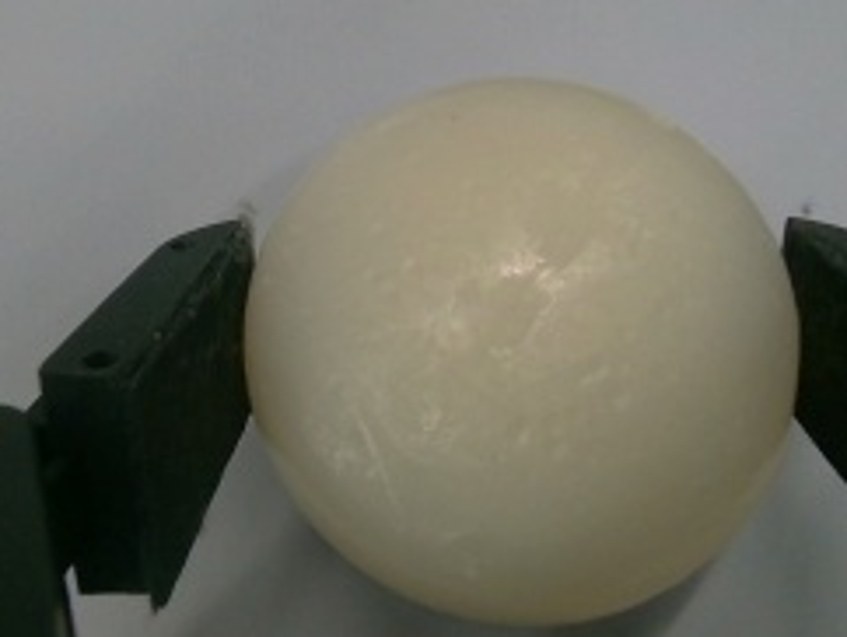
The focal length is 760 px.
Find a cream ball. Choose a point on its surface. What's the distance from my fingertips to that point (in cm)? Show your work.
Where the fingertips would meet: pixel (502, 274), depth ≈ 11.4 cm
Cream ball: pixel (523, 320), depth ≈ 7.3 cm
Forward = object depth - fingertip depth = 7.3 - 11.4 = -4.1 cm
Right of the fingertips ≈ -0.1 cm
Down from the fingertips ≈ 0.2 cm
Straight-line distance = √(forward² + right² + down²) = √((-4.1)² + (-0.1)² + 0.2²) = 4.1 cm
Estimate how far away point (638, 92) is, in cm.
14.0
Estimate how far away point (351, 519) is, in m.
0.072
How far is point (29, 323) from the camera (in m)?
0.122
